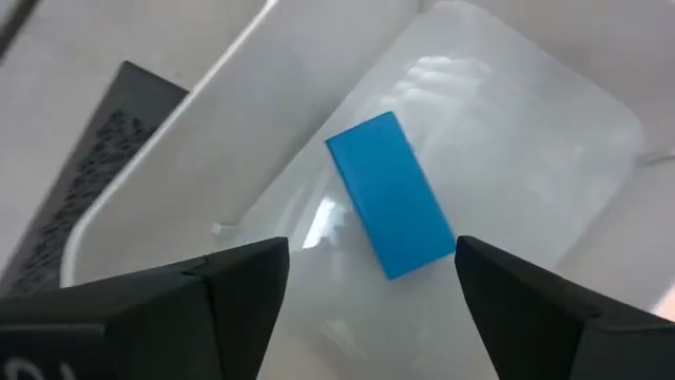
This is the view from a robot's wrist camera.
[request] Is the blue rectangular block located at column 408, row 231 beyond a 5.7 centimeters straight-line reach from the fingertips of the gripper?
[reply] no
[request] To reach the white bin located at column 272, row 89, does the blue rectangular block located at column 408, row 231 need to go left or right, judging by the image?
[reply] left
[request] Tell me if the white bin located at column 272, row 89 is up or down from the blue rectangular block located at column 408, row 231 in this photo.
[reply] up
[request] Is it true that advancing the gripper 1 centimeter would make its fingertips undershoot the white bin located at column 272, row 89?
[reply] yes
